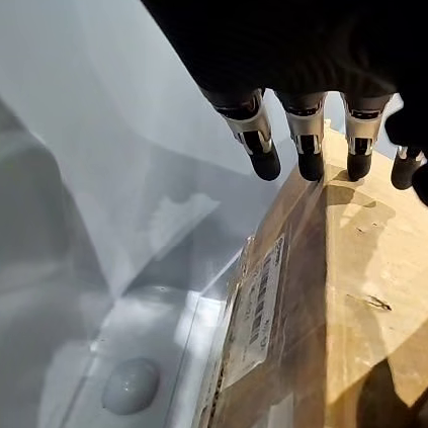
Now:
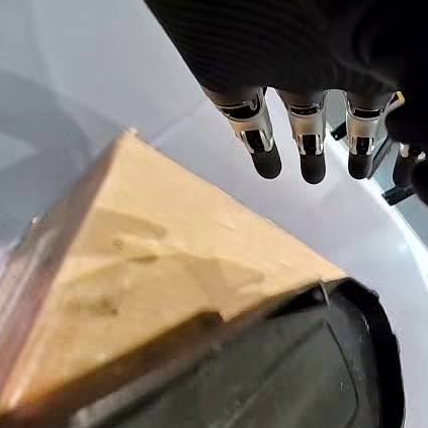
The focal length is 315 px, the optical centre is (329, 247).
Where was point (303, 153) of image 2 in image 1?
on the gripper
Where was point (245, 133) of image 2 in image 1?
on the gripper
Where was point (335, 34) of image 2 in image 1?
on the gripper
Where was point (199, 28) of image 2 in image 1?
on the gripper
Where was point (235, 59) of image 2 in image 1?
on the gripper
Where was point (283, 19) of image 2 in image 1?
on the gripper
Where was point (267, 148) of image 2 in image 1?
on the gripper
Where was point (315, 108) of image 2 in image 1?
on the gripper
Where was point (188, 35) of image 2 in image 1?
on the gripper
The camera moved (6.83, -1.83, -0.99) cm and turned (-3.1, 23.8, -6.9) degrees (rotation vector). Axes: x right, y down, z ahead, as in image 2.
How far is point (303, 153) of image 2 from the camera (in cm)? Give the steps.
Same point in image 1: it moves with the camera, so can't triangulate
Estimated depth ≈ 18.4 cm
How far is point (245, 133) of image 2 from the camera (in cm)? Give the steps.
Same point in image 1: it moves with the camera, so can't triangulate
Estimated depth ≈ 15.1 cm
